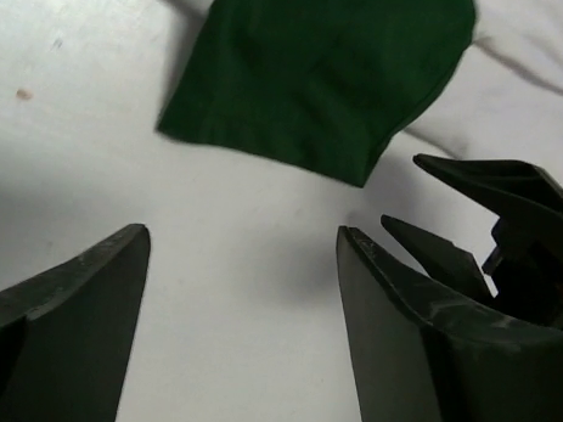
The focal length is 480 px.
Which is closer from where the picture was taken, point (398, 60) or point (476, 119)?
point (398, 60)

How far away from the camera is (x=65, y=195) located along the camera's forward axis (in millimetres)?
246

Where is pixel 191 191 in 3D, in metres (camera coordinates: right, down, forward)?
(-0.055, -0.012, 0.292)

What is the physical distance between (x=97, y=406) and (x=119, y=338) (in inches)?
0.75

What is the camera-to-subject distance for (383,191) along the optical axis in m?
0.405

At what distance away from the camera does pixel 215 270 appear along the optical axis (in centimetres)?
32.4

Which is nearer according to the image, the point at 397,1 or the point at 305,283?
the point at 397,1

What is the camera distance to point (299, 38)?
281mm

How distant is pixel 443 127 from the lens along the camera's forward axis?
1.384 ft

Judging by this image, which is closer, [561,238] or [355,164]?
[561,238]

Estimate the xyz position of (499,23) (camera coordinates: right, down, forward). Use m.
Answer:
(0.192, -0.165, 0.419)

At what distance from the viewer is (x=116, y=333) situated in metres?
0.120

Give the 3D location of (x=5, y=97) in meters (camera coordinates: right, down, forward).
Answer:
(-0.129, -0.053, 0.214)

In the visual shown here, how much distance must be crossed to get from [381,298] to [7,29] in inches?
8.08

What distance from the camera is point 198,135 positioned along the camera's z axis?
27.7 cm

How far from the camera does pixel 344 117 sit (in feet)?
1.107

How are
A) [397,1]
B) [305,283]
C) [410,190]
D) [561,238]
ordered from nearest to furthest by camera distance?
[561,238] → [397,1] → [305,283] → [410,190]

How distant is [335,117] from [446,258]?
0.416ft

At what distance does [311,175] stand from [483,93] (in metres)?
0.207

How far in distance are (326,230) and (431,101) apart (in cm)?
12.5

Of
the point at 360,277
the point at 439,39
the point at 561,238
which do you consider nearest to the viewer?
the point at 360,277

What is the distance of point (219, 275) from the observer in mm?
328

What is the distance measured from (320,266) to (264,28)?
197 millimetres
